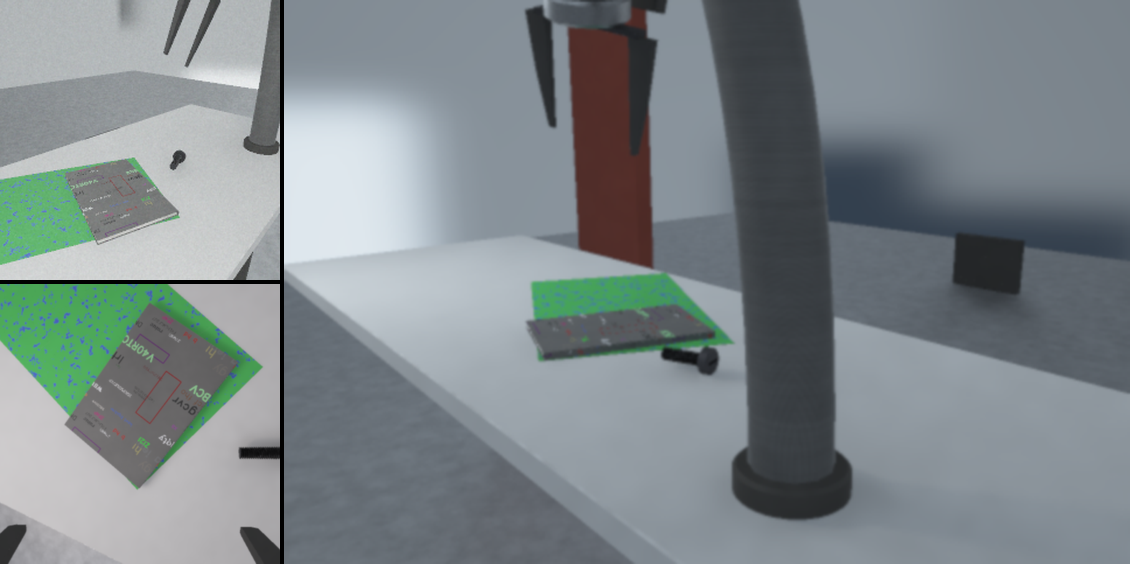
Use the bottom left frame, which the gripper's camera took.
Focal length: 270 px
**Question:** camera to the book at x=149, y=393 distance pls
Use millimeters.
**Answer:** 381 mm.

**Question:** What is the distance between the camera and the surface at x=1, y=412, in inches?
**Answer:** Somewhere near 17.7 in.

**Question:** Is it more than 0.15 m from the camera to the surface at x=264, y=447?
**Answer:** Yes

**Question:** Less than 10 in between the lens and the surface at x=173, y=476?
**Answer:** No

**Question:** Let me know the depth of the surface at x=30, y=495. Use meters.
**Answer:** It's about 0.435 m away.

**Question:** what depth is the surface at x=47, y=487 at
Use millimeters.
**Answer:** Approximately 428 mm.

